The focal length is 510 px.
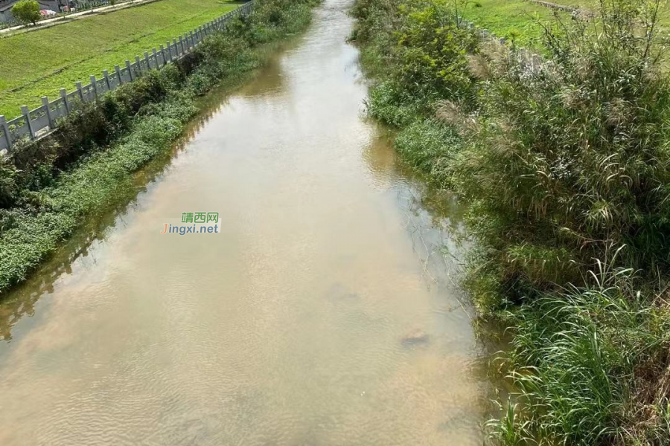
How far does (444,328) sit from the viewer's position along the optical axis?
6.35 meters

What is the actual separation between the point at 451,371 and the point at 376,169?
6002mm

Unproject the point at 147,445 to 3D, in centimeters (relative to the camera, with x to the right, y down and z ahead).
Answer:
(-186, 221, 511)

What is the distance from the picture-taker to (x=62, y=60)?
1870 cm

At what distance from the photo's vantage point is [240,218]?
367 inches

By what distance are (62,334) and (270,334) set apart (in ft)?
9.02

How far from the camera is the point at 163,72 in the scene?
16.2 metres

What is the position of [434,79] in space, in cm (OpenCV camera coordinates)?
(245, -355, 1268)

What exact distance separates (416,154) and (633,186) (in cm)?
565

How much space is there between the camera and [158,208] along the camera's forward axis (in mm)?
9977

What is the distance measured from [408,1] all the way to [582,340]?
15.3 metres

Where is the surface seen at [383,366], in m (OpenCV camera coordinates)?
(0.56, 1.63, 5.87)

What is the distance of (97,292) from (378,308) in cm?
410

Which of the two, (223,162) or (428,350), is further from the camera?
(223,162)

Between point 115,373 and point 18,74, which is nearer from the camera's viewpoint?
point 115,373

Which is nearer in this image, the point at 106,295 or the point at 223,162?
the point at 106,295

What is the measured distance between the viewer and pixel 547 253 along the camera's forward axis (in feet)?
18.1

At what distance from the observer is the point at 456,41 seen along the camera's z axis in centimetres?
1255

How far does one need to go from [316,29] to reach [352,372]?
27.2 metres

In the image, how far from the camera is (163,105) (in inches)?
597

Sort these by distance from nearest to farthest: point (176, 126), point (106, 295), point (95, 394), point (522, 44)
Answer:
1. point (95, 394)
2. point (106, 295)
3. point (522, 44)
4. point (176, 126)

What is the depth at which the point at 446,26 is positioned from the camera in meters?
13.0

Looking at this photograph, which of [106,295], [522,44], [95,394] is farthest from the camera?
[522,44]
